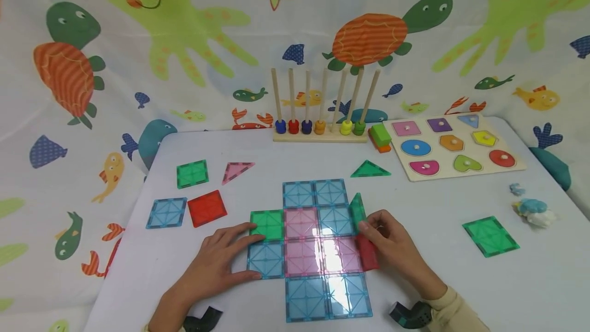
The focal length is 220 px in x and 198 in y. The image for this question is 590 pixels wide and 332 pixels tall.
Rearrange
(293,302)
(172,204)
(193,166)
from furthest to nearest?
(193,166), (172,204), (293,302)

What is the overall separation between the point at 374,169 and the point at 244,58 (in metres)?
0.41

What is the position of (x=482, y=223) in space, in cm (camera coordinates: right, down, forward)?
(39.1, 13.6, 46.2)

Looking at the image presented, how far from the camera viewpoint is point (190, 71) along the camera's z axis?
18.18 inches

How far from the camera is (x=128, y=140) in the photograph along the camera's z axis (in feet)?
1.72

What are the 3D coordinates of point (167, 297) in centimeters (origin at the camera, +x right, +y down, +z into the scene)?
(-21.5, 23.4, 34.8)

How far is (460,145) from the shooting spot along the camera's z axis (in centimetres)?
57.2

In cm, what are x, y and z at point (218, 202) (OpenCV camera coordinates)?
(-19.3, 9.3, 50.9)

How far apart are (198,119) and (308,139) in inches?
12.24

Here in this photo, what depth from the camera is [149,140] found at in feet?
1.93

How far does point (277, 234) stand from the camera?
0.46 metres

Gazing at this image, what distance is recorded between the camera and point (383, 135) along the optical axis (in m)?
0.56

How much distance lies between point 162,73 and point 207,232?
395 mm

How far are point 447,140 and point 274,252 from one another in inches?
21.58

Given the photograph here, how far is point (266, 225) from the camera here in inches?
18.66

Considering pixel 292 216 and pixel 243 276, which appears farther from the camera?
pixel 292 216

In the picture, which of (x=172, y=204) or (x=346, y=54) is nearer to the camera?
(x=346, y=54)

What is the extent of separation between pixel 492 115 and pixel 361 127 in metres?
0.40

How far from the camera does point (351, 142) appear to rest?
0.60m

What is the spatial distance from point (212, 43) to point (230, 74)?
0.244 feet

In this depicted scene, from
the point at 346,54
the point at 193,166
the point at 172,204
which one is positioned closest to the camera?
the point at 346,54

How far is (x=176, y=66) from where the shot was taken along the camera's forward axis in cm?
45.3

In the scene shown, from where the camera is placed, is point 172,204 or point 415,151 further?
point 415,151
